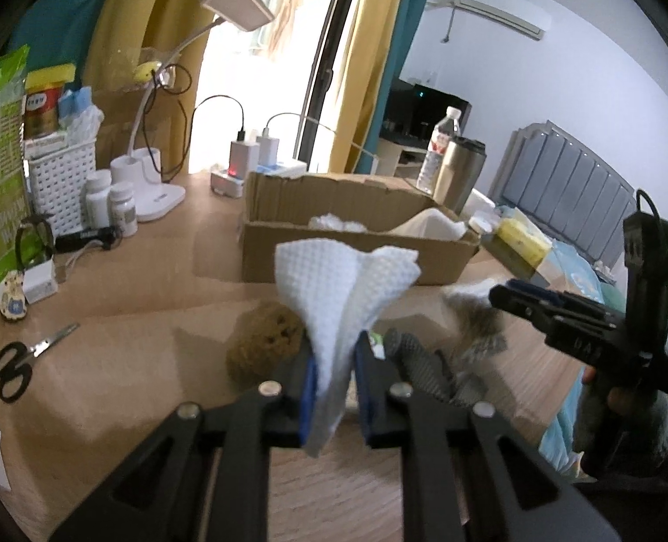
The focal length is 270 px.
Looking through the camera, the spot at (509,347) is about 25.3 centimetres away.
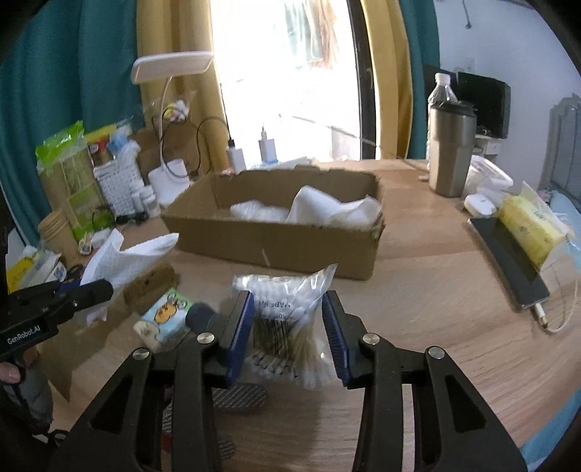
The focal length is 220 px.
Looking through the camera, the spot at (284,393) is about 13.8 centimetres away.
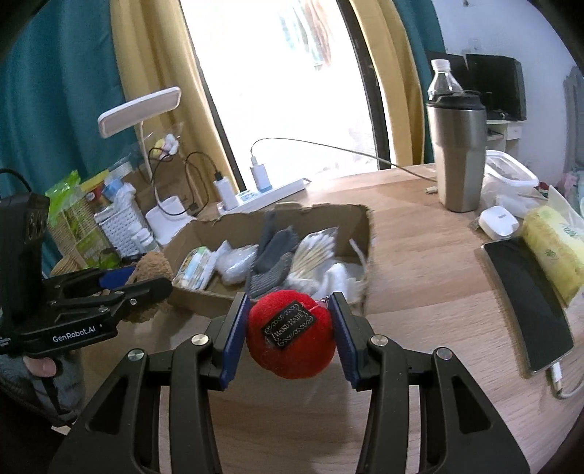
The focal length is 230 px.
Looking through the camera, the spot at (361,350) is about 7.2 centimetres away.
